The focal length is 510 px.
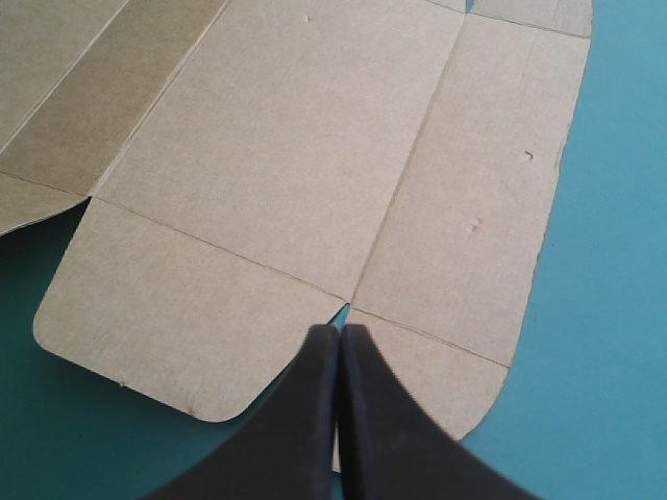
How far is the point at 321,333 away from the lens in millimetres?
112

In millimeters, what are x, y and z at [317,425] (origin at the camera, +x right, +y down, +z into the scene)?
(-2, 30, 78)

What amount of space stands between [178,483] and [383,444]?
2.8 centimetres

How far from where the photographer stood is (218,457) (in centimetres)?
6.8

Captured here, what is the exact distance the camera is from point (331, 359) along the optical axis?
99 mm

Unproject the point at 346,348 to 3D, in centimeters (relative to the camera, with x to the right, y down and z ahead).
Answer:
(0.3, 2.5, 10.5)

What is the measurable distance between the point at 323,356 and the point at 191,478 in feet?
0.135

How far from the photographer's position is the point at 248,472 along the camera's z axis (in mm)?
64

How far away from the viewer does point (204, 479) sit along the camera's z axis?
6.2cm

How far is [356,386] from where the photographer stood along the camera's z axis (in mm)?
90

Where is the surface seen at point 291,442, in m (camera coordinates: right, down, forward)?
(-0.006, 0.030, 0.073)

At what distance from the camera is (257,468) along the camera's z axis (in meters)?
0.065

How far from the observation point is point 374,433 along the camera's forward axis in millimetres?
76

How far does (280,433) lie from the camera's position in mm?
75
